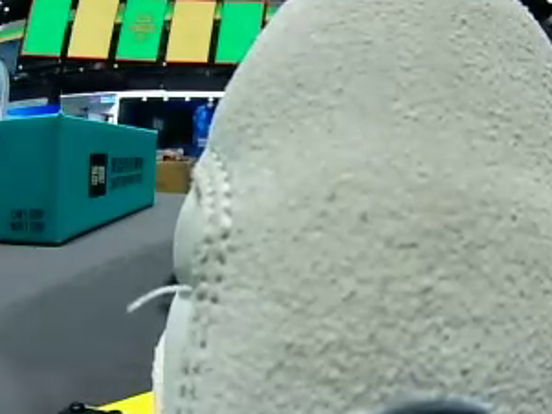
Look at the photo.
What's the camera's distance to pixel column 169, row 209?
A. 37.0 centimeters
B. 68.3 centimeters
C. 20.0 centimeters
B.

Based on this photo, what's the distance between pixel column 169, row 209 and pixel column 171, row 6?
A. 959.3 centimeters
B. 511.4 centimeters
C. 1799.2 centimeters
B.

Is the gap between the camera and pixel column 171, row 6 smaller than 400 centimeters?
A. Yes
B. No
B.

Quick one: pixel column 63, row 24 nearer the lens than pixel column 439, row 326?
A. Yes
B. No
B.

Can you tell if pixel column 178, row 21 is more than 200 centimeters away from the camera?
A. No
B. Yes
B.

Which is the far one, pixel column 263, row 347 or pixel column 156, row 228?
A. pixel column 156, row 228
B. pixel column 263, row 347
A.

